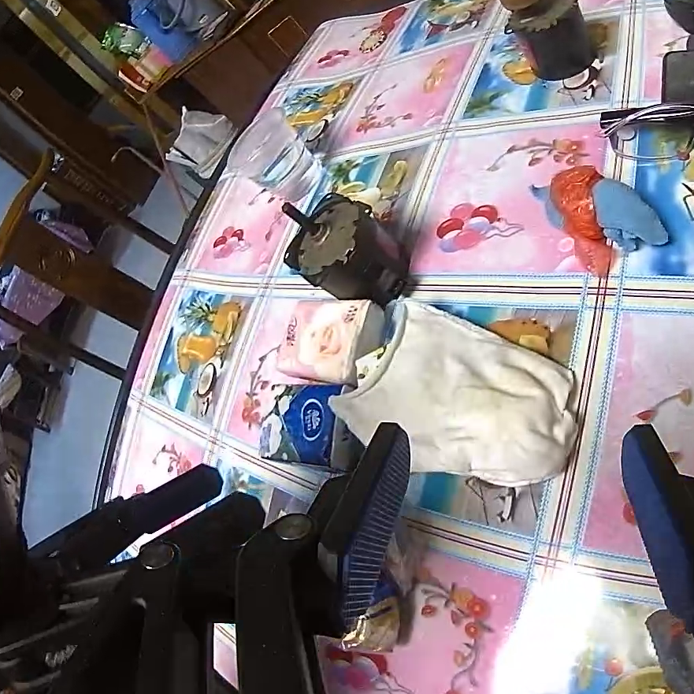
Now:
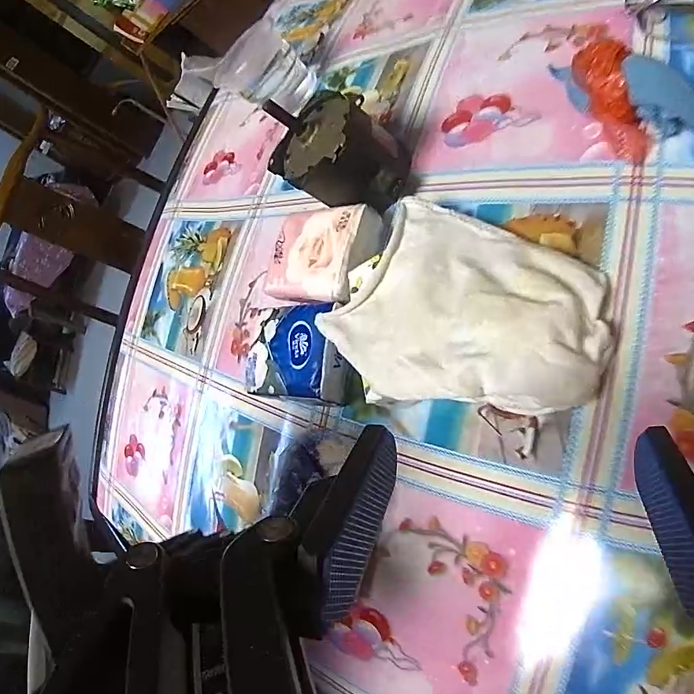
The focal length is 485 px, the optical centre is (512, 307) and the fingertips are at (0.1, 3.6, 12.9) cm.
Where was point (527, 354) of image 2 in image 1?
[507, 439]
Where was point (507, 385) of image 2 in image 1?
[490, 463]
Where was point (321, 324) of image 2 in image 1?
[334, 405]
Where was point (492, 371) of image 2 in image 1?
[478, 451]
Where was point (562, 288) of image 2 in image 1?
[536, 384]
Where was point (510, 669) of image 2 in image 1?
out of view
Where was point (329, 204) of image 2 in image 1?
[338, 297]
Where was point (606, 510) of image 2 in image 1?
[570, 562]
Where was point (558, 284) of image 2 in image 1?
[533, 381]
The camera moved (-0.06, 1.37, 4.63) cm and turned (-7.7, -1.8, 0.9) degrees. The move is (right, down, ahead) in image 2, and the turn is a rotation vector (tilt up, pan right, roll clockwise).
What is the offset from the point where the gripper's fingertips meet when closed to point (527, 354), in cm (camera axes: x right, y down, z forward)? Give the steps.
Same point in image 1: (507, 439)
Lens distortion: too large to triangulate
Estimated depth: about 18.2 cm
Right of the camera = (x - centre x) * depth / focal length = (527 - 512) * 18.2 / 485 = 0.6 cm
Down from the camera = (y - centre y) * depth / focal length = (354 - 307) * 18.2 / 485 = 1.8 cm
From the fingertips = (right, down, depth) - fingertips = (0.6, 1.8, 18.2) - (0.1, 3.6, 12.9) = (0.5, -1.8, 5.3) cm
Would the fingertips close on that exact spot? no
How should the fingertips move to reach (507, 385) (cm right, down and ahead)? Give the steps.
Same point in image 1: (490, 463)
Lens distortion: small
Corrected for the turn = (490, 463) rotated by (7.7, 1.8, -0.9) degrees = (508, 394)
Disparity in y = 394 - 385 = 9 px, too small to triangulate
Estimated depth: about 18.2 cm
Right of the camera = (x - centre x) * depth / focal length = (507 - 512) * 18.2 / 485 = -0.2 cm
Down from the camera = (y - centre y) * depth / focal length = (385 - 307) * 18.2 / 485 = 2.9 cm
From the fingertips = (right, down, depth) - fingertips = (-0.2, 2.9, 18.2) - (0.1, 3.6, 12.9) = (-0.3, -0.7, 5.3) cm
Would the fingertips close on that exact spot? no
